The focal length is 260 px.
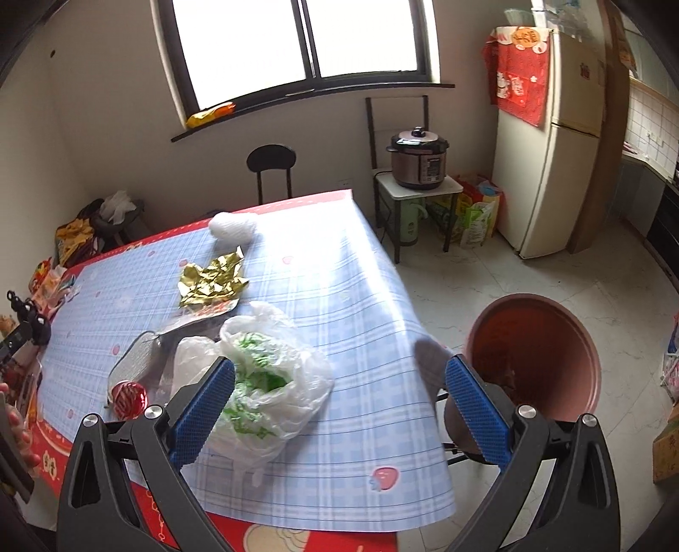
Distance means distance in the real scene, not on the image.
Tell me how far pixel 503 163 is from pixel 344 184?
3.263 ft

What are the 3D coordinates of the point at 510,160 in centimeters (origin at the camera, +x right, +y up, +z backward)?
(99.0, 69.9, -113.9)

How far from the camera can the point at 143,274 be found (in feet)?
1.729

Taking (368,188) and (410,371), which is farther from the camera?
(368,188)

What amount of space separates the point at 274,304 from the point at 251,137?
114.6cm

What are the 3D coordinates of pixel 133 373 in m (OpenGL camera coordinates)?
(-0.333, -0.148, -0.307)

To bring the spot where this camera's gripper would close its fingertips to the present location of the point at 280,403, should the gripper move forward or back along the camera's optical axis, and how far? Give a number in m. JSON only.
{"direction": "forward", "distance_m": 0.110}

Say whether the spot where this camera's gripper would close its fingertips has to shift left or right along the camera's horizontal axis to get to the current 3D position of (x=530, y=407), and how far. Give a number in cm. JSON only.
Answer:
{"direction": "right", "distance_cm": 6.3}

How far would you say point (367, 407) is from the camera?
0.247m

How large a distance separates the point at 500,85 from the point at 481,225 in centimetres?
86.8

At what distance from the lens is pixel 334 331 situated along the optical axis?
33.8 cm

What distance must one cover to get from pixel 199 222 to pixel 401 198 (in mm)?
867

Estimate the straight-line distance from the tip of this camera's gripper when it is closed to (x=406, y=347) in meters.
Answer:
0.157

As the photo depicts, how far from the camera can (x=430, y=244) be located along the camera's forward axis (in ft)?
4.962

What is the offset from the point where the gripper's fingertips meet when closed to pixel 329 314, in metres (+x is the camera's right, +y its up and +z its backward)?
(-0.013, -0.007, -0.232)

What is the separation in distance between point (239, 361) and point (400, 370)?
0.165 m

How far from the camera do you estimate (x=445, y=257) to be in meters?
1.417

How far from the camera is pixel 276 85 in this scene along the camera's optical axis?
3.572 ft

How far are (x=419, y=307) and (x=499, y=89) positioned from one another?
52.18 inches

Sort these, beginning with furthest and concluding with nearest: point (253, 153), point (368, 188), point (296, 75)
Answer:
point (368, 188), point (296, 75), point (253, 153)

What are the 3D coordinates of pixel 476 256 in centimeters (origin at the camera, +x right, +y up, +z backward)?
(82.0, 15.3, -138.6)

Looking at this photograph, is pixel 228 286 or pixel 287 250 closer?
pixel 228 286

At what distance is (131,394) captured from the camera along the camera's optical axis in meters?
0.257

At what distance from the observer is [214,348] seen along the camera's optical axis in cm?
24.2

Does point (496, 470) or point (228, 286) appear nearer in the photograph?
point (228, 286)

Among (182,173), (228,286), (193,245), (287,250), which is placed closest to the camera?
(228,286)

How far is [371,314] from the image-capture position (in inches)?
12.63
